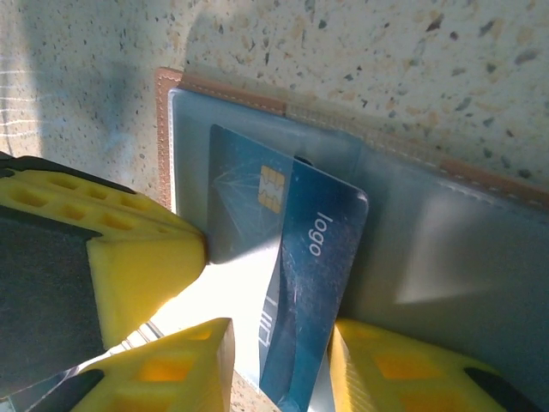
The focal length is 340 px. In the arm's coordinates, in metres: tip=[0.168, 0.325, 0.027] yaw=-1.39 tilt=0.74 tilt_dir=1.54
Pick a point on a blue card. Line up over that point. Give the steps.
Blue card: at (292, 223)
Going straight down, the gripper lands at: (297, 321)
Offset right in the picture ≈ -0.002 m
Offset up in the picture ≈ 0.030 m
Picture right, in the arm's axes = (cos(yaw), sin(yaw)) = (cos(-1.39), sin(-1.39)) = (0.180, -0.984)
Picture up, in the arm's axes = (-sin(yaw), cos(yaw)) = (0.984, 0.180)
Move = offset right × picture right + offset up × picture up = -0.002 × (0.180, -0.984) + 0.030 × (0.984, 0.180) = (0.029, 0.007) m
Target = tip + move = (0.168, 0.325) + (0.029, 0.007) = (0.197, 0.332) m
Distance to move = √(0.029² + 0.007²) = 0.030 m
Lined up before moving (within 0.02 m)? 0.030 ≥ 0.02, so no
